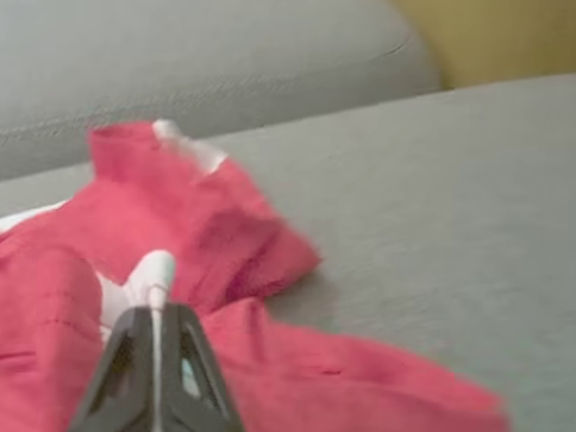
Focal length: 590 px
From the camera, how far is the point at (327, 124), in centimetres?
33 centimetres
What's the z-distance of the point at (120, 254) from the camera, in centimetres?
20 centimetres
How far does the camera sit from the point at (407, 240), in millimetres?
235 millimetres
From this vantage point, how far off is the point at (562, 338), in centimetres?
20 centimetres
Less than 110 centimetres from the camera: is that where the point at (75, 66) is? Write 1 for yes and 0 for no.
1
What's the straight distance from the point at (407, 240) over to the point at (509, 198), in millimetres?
52 millimetres
